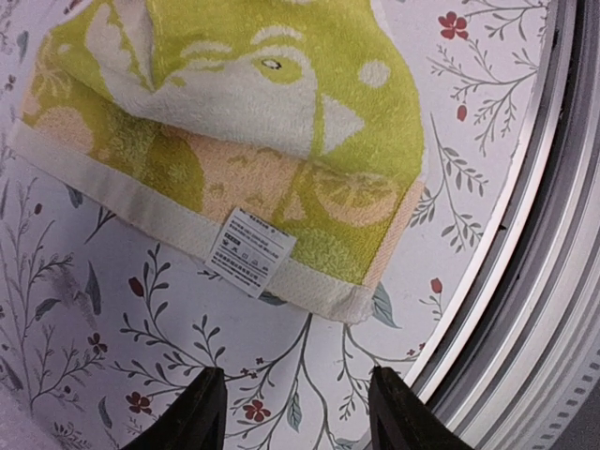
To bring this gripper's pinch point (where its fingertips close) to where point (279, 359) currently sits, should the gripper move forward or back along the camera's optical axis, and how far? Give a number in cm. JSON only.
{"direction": "forward", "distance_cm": 6.1}

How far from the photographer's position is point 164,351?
0.516 ft

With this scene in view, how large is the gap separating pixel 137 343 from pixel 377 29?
0.204m

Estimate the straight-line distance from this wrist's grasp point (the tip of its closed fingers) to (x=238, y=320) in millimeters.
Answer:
67

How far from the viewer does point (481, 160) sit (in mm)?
141

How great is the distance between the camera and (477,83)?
0.137m

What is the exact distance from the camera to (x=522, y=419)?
0.155 m

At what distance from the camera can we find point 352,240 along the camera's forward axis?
0.144 meters

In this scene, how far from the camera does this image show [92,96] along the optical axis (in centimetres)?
14.2

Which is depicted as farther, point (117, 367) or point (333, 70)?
point (117, 367)

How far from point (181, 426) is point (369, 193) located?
0.385 ft

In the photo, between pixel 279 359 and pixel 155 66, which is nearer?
pixel 155 66

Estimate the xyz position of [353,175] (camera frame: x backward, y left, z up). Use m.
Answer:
(-0.129, -0.023, 0.018)

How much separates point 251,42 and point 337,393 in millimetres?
186

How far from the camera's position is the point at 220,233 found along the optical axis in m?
0.145

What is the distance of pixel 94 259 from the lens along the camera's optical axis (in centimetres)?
15.3

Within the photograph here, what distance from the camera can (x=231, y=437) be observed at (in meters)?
0.163

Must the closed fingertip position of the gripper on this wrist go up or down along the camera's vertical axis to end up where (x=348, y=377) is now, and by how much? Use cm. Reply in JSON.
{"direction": "down", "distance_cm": 3.2}

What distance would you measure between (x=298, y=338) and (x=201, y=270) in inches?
2.34

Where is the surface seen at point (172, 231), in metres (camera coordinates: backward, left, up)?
(-0.147, 0.060, -0.005)

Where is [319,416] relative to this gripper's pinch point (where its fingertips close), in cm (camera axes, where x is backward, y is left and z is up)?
(-6.5, -1.2, -6.0)

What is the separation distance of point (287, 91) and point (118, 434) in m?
0.243

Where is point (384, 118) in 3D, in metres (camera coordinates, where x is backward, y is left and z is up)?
(-0.120, -0.035, 0.041)

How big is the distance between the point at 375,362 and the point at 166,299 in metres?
0.114
